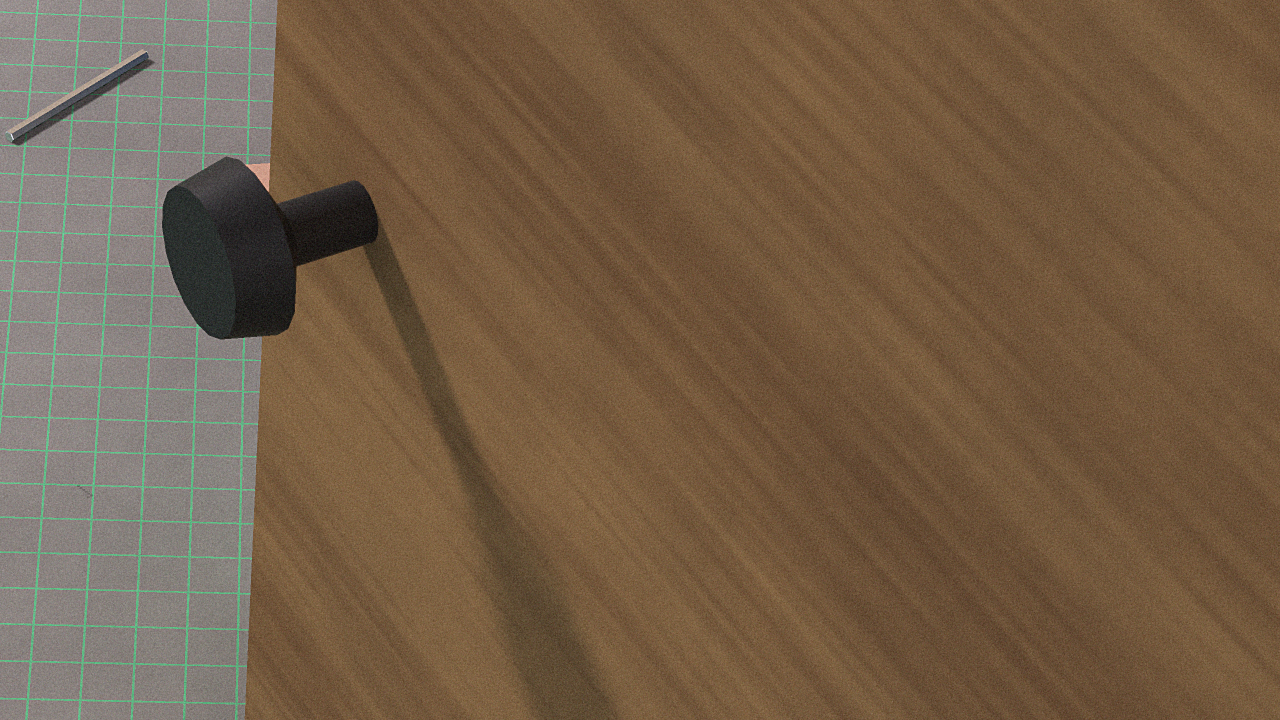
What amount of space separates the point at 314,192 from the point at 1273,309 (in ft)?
0.72

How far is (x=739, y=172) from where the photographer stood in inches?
18.85

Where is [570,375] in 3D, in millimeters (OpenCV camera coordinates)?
(-10, 2, 537)

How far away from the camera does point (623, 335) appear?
1.703 feet

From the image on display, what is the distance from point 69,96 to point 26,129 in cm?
1.8

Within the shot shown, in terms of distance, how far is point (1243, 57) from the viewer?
1.262 feet

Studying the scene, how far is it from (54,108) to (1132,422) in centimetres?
69.7

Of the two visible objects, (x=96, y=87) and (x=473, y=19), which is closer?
(x=473, y=19)

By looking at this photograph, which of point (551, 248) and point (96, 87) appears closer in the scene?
point (551, 248)

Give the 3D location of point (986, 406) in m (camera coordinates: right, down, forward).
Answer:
(0.041, 0.005, 0.445)

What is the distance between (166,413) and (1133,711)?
0.58 m

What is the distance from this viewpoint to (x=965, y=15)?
42.5 cm

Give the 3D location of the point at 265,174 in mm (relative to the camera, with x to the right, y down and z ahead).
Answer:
(-103, -51, 1042)

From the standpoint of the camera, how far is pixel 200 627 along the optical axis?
0.94 m

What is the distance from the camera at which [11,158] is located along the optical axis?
106.3 centimetres

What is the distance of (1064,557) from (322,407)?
0.20 metres

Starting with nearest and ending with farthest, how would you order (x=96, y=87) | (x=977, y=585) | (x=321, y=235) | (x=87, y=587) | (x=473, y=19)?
(x=977, y=585)
(x=473, y=19)
(x=321, y=235)
(x=87, y=587)
(x=96, y=87)

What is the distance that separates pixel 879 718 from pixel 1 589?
487 mm

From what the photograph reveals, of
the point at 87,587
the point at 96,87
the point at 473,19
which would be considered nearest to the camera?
the point at 473,19

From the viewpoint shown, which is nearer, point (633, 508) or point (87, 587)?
point (633, 508)

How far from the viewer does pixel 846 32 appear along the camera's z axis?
448 mm

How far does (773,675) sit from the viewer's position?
51.1cm

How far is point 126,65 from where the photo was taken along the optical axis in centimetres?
109.5
